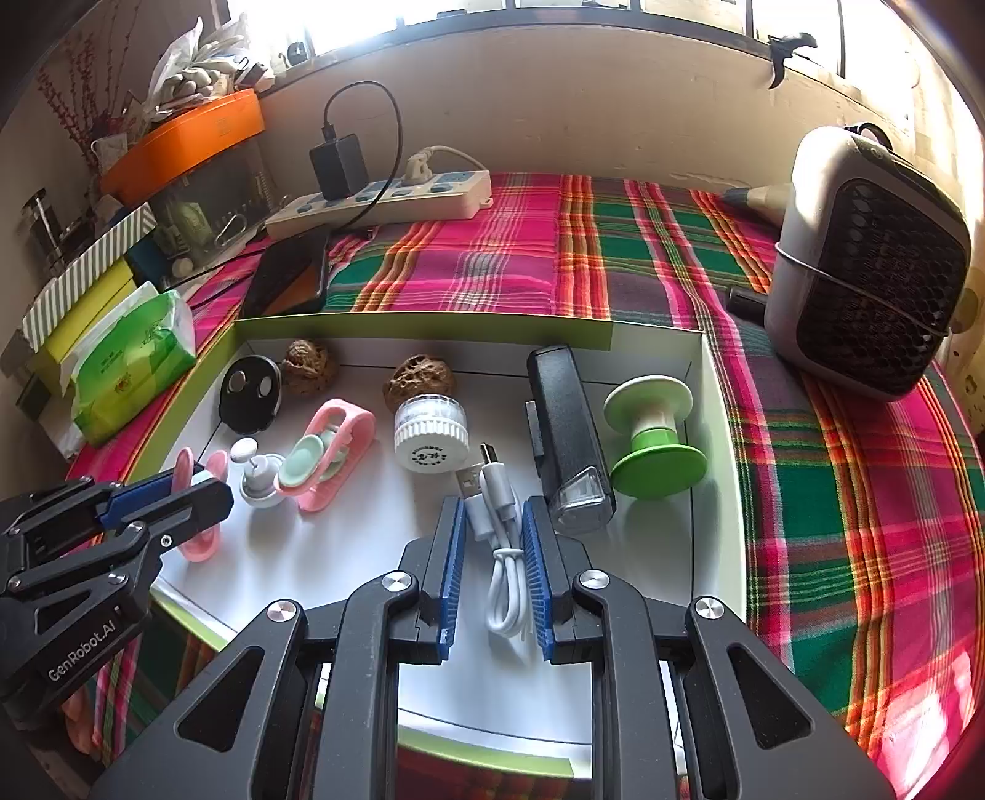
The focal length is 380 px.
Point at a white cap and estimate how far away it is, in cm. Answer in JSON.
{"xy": [429, 426], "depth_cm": 12.6}
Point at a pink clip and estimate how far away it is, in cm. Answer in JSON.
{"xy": [357, 431], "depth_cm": 14.7}
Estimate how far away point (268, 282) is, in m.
0.261
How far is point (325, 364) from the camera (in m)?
0.168
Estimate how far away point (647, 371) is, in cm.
15.2
